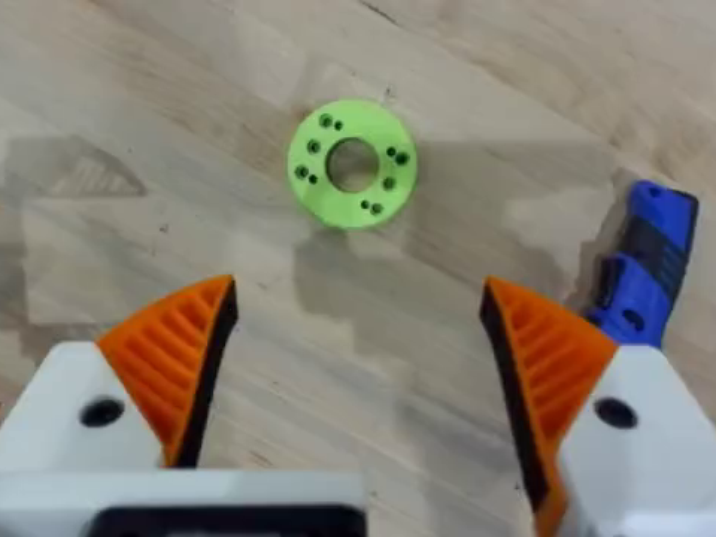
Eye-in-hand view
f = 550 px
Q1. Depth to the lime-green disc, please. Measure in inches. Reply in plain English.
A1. About 14.6 inches from the camera.

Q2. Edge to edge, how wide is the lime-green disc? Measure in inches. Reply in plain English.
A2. 3.5 inches

